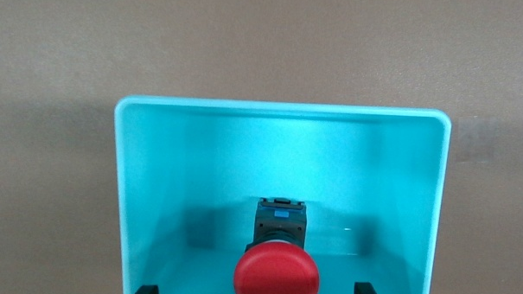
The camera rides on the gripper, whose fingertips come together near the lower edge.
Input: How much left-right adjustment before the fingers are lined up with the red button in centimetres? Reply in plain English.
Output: The sideways correction needed to align the end effector with the red button is 0.9cm right.
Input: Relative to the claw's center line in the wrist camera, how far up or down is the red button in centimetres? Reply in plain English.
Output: Relative to where the jaws point in the wrist view, the red button is 0.8cm up.
